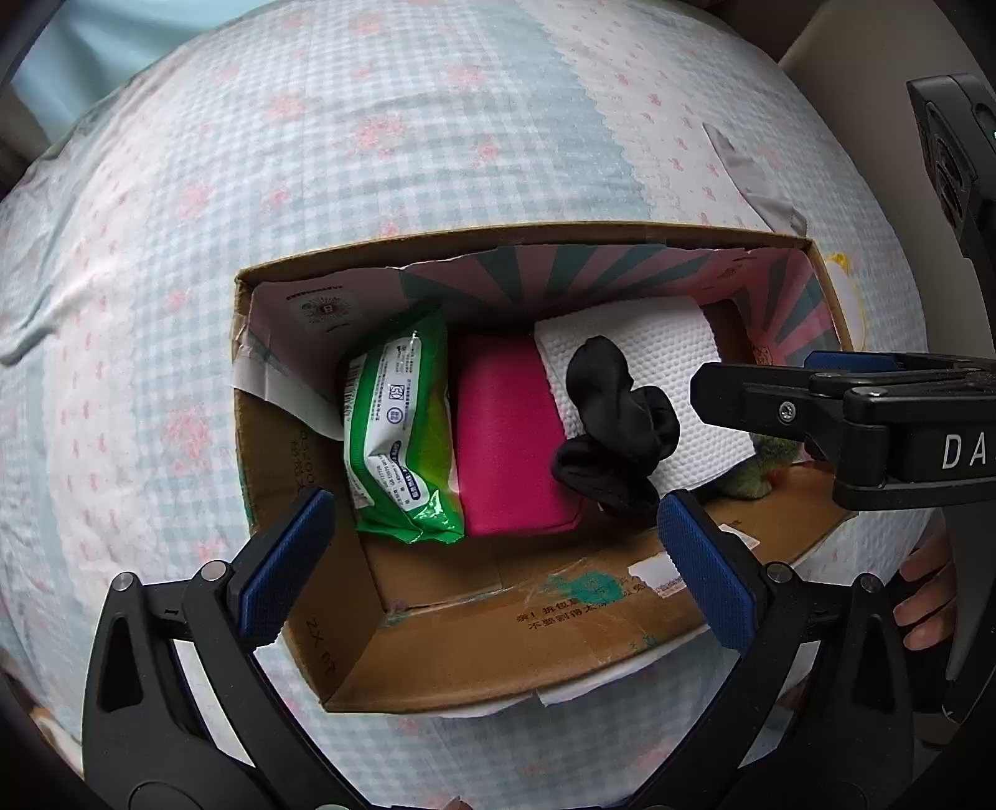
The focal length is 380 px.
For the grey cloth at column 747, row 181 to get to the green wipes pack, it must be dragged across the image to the left.
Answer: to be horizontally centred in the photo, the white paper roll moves left.
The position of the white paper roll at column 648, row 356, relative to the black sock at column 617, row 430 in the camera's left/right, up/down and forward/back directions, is 2.7 centimetres to the right, 3.3 centimetres up and 3.2 centimetres forward.
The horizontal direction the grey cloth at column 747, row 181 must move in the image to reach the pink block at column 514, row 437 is left.
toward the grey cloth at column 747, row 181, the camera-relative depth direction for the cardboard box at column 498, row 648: farther
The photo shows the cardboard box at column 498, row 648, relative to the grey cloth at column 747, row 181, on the left.
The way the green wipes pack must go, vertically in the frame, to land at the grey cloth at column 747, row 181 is up.
